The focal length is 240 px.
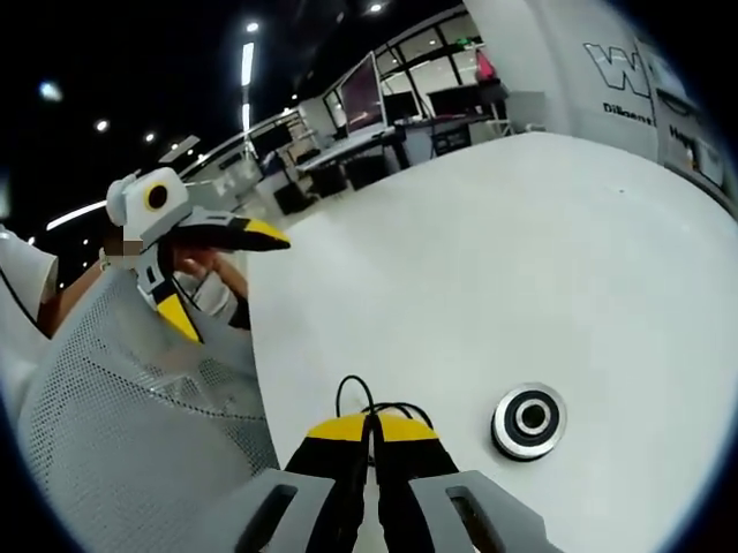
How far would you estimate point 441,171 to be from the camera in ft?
1.55

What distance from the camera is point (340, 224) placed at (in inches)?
15.91

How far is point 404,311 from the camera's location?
207mm

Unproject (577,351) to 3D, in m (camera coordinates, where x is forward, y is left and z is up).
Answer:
(0.120, -0.141, -0.041)

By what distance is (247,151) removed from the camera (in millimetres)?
3915

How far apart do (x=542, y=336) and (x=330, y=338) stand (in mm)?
173

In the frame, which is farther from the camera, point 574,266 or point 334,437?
point 574,266

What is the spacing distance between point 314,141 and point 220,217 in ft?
14.54

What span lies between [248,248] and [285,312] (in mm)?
87

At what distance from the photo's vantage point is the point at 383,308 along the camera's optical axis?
8.58 inches

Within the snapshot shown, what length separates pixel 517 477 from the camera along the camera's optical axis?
0.277 ft

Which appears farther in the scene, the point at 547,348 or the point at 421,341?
the point at 421,341

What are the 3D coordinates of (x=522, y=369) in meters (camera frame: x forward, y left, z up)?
(0.131, -0.098, -0.050)

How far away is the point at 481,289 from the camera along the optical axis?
19.4 centimetres

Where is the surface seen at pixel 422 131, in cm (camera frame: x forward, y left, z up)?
(163.9, -41.0, 130.2)

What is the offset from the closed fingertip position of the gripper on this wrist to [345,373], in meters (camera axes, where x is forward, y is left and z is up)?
(0.052, 0.024, 0.000)

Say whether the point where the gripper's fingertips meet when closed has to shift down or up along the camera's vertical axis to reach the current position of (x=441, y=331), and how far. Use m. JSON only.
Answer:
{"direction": "up", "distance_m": 0.032}

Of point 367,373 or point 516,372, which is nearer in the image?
point 516,372

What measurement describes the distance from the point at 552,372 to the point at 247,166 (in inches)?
212.81

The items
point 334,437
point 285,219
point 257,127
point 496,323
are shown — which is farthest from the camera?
point 257,127

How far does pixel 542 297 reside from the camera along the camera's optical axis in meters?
0.16

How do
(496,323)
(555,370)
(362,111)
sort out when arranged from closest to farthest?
(555,370), (496,323), (362,111)

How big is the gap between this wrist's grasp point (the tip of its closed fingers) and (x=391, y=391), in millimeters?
31

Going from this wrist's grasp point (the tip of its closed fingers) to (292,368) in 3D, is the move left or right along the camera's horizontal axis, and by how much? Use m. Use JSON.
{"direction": "left", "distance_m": 0.074}

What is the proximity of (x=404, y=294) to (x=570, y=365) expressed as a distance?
0.15m

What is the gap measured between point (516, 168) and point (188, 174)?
18.909ft

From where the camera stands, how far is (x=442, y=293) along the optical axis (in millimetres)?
208
